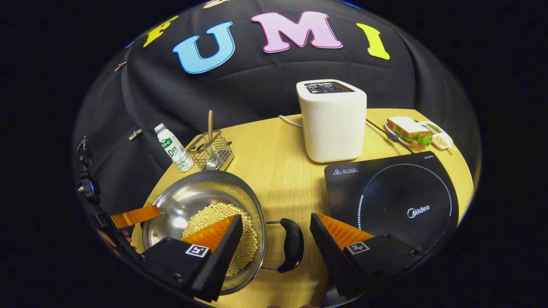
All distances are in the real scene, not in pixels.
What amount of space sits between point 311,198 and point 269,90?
541 mm

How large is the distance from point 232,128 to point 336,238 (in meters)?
0.583

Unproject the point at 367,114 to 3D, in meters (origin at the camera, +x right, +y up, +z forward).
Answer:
(0.346, 0.185, 0.407)

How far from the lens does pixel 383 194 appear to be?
14.7 centimetres

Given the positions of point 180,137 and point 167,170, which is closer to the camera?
point 167,170

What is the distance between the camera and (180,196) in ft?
0.809

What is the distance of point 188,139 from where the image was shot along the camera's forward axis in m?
0.688

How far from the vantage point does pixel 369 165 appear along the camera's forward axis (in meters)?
0.196

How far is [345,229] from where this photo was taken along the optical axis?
0.094m

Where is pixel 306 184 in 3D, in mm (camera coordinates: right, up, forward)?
(62, -61, 264)

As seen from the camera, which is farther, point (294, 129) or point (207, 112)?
point (207, 112)

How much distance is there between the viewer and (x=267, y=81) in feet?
1.705

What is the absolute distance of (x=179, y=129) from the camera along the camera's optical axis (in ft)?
2.095

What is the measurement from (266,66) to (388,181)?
623 mm

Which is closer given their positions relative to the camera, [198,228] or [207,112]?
[198,228]

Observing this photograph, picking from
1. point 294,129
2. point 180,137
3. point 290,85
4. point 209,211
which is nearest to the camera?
point 209,211

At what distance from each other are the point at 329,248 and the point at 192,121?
78.9 centimetres

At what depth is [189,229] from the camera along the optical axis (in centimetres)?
21.0

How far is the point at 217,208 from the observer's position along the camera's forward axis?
0.243 metres

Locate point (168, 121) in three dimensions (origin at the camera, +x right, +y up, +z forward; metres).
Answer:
(-0.618, 0.240, 0.591)

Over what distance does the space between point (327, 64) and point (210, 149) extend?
613mm

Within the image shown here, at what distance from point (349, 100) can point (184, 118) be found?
2.476ft

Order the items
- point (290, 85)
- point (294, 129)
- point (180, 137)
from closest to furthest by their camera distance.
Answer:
point (294, 129)
point (290, 85)
point (180, 137)
